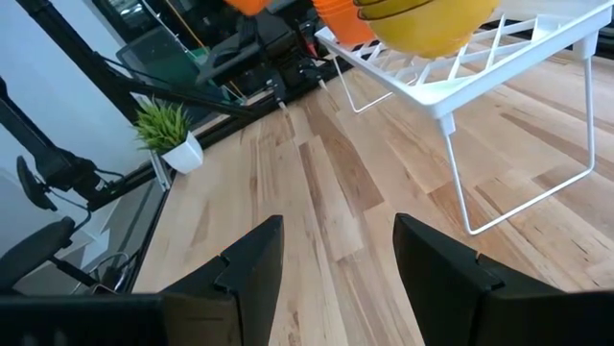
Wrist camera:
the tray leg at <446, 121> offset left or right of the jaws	81 mm right
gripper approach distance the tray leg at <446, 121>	118 mm
